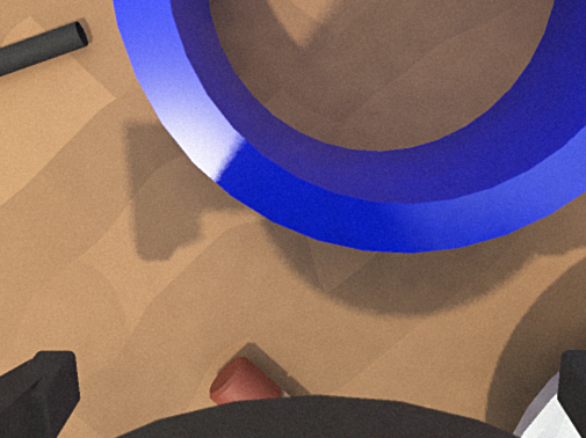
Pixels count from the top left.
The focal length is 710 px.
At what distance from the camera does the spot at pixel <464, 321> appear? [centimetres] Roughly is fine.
Its depth is about 18 centimetres.
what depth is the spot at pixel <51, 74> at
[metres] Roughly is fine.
It's about 0.16 metres away.
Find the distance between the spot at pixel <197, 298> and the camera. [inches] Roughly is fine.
7 inches from the camera.
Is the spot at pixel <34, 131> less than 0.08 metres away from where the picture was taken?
No
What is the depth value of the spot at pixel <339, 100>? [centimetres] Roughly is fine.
The depth is 16 centimetres.
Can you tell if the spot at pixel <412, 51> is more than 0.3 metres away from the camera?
No
